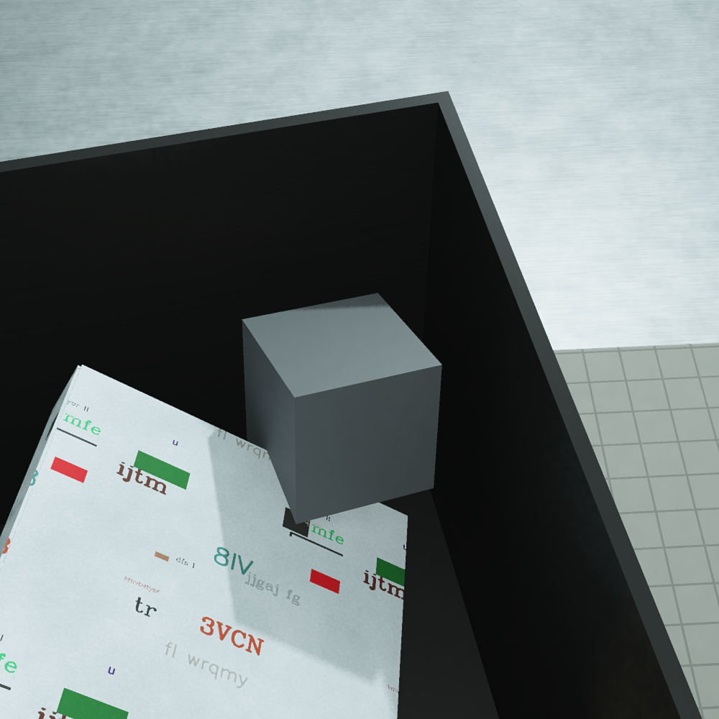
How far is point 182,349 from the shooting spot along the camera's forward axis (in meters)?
0.469

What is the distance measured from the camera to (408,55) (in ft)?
5.595

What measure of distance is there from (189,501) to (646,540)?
0.901ft

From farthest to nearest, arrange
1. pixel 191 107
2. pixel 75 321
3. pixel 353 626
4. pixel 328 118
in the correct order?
pixel 191 107 → pixel 75 321 → pixel 328 118 → pixel 353 626

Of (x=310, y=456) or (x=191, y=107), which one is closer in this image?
(x=310, y=456)

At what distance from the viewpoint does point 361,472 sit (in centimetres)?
36.1

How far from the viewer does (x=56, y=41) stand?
1.728 m

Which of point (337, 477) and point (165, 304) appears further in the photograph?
point (165, 304)

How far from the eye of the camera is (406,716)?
48.9cm

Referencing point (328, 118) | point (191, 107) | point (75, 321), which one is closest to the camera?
point (328, 118)

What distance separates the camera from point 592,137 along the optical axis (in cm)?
160.2

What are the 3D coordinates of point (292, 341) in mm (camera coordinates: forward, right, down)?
(361, -21, -5)

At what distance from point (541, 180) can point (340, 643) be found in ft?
4.206

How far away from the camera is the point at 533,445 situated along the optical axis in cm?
35.3

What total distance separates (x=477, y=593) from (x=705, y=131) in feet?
4.168

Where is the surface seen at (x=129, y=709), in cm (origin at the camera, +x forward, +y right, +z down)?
(28.8, -5.7, 8.7)

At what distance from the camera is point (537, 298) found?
1436 millimetres

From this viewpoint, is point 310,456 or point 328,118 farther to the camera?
point 328,118

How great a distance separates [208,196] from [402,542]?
136 millimetres

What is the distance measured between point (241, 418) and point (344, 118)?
0.173m

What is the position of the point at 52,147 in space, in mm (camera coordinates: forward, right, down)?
(1597, -421, -291)

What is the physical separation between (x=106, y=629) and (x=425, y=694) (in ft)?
0.746

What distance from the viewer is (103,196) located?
0.393m
